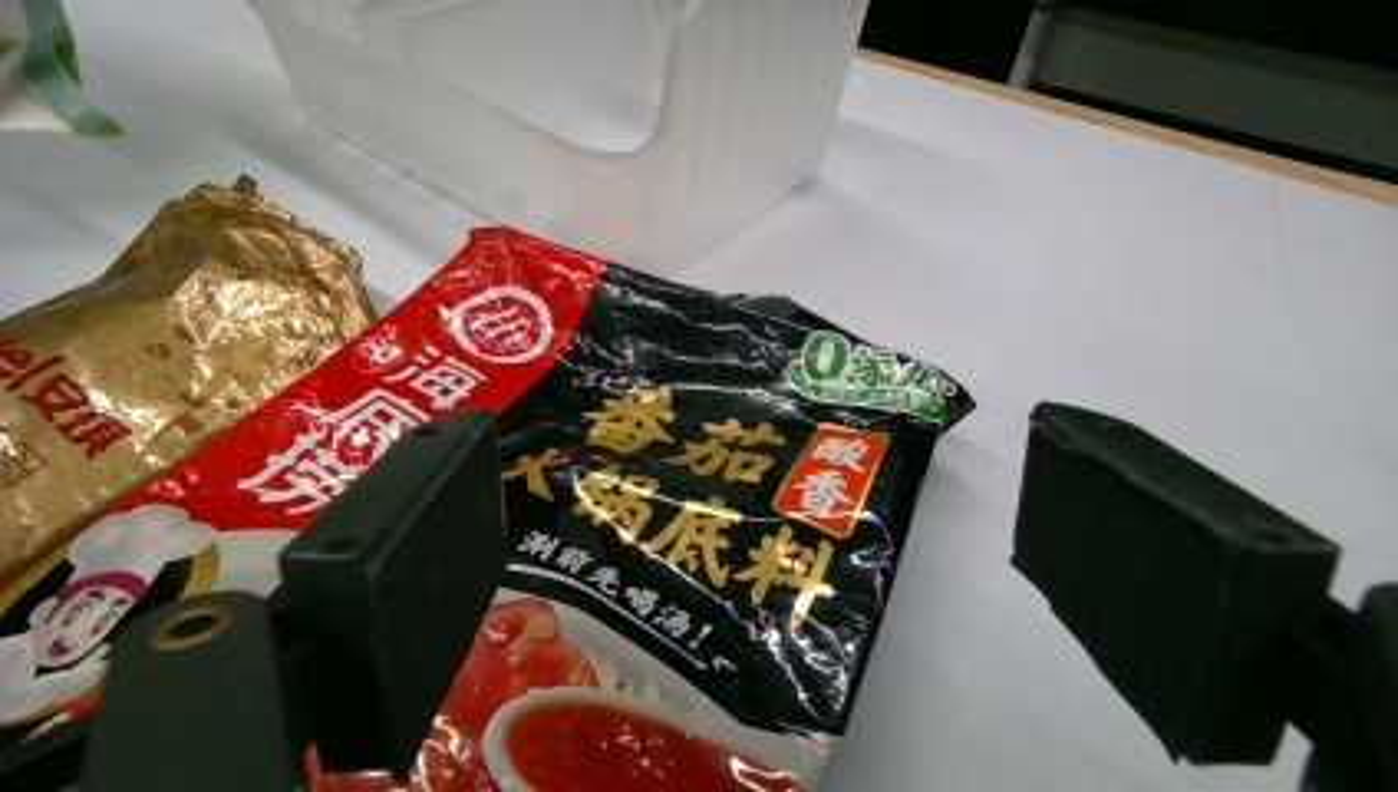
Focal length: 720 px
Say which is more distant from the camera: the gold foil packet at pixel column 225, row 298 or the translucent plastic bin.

the translucent plastic bin

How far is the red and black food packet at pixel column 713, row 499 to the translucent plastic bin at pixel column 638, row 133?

9.3 inches

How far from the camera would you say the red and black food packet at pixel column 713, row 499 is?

5.9 inches

